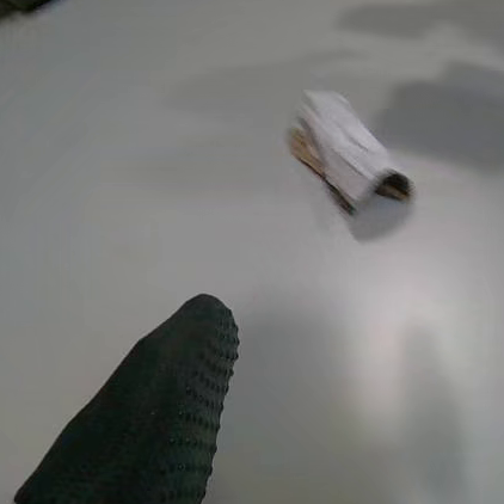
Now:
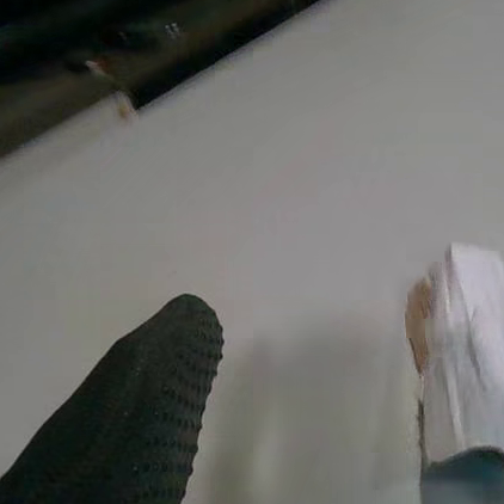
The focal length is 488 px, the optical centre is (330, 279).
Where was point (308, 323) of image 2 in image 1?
[161, 148]
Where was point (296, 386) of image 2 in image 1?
[153, 182]
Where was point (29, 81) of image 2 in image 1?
out of view
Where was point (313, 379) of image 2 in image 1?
[164, 177]
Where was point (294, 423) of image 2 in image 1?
[151, 200]
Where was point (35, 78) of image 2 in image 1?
out of view
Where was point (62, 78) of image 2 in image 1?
out of view
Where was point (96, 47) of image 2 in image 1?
out of view
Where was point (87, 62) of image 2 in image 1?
out of view
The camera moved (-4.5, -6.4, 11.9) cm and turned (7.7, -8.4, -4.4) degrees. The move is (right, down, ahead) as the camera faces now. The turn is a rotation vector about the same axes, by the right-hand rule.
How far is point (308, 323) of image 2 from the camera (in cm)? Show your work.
Same point in image 1: (161, 148)
Lens distortion: small
Corrected for the turn = (161, 148) rotated by (-7.7, 8.4, 4.4) degrees = (249, 211)
Disparity in y = 211 - 323 = -112 px
Pixels from centre = 211 - 279 = -68 px
Depth = (focal length · move down - pixels from centre · move ahead) / disparity = (488 · (-6.4) - (-68) · 11.9) / (-112) = (-3123.2 - (-809.2)) / (-112) = -2314 / (-112) = 20.7 cm
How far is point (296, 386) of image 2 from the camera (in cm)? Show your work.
Same point in image 1: (153, 182)
Lens distortion: small
Corrected for the turn = (153, 182) rotated by (-7.7, 8.4, 4.4) degrees = (238, 241)
Disparity in y = 241 - 386 = -145 px
Pixels from centre = 241 - 279 = -38 px
Depth = (focal length · move down - pixels from centre · move ahead) / disparity = (488 · (-6.4) - (-38) · 11.9) / (-145) = (-3123.2 - (-452.2)) / (-145) = -2671 / (-145) = 18.4 cm
